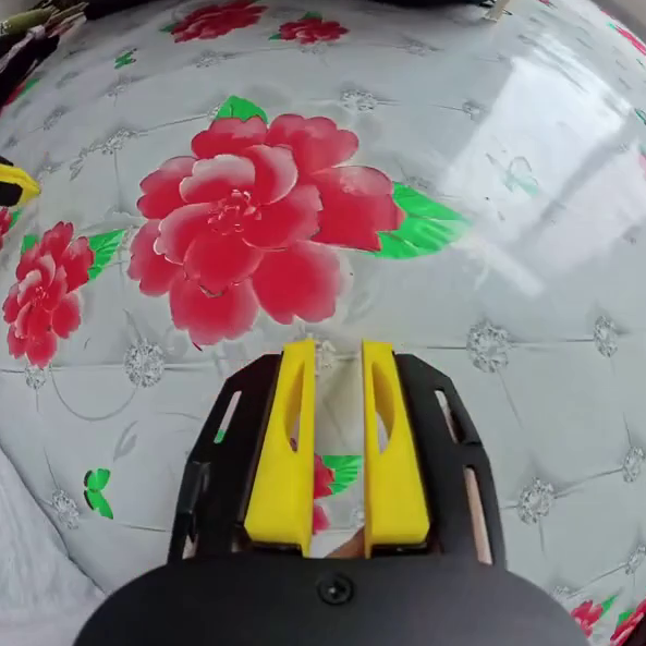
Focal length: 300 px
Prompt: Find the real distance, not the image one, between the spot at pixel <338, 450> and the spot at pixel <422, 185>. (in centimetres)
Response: 19.1

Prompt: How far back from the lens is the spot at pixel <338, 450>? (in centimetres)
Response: 16.7

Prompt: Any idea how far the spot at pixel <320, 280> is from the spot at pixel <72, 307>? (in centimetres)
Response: 19.6

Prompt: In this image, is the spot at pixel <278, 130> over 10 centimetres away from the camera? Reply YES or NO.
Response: YES

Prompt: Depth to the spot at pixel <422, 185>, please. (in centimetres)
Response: 20.7

